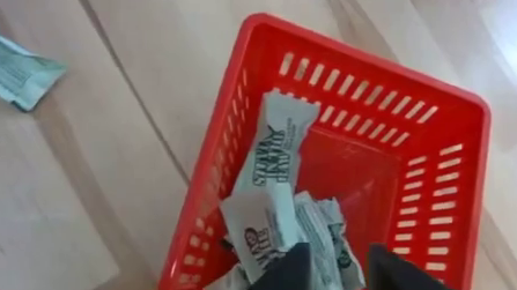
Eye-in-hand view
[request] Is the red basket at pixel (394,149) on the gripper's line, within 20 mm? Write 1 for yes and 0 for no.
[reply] 0
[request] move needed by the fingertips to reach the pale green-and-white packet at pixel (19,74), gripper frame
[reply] Left: 139 mm; up: 50 mm; forward: 76 mm.
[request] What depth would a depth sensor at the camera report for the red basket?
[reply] 203 mm.
